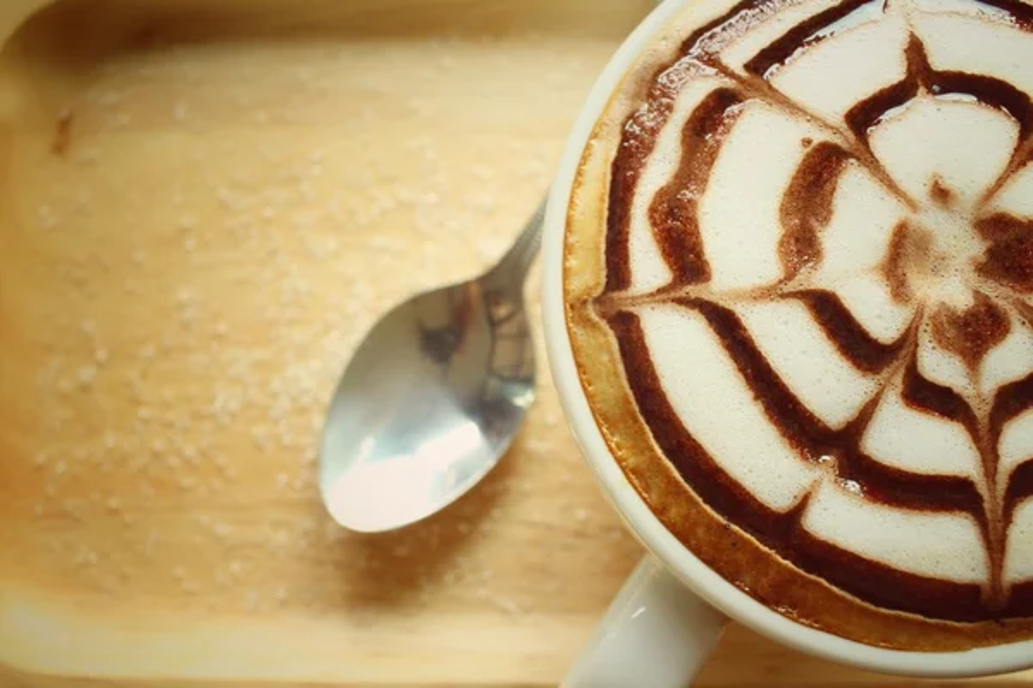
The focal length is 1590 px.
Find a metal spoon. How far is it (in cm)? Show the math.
Position in the image: (432, 398)
Opposite edges: (343, 525), (543, 202)
Span in the image = √((543 − 343)² + (525 − 202)²) = 380 px
Actual span ≈ 6.3 cm
Depth = focal length × actual span ÷ span in the image = 1590 × 6.3 ÷ 380 = 26.4 cm
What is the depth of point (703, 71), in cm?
21.8
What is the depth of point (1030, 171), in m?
0.213
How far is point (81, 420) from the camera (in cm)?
26.8
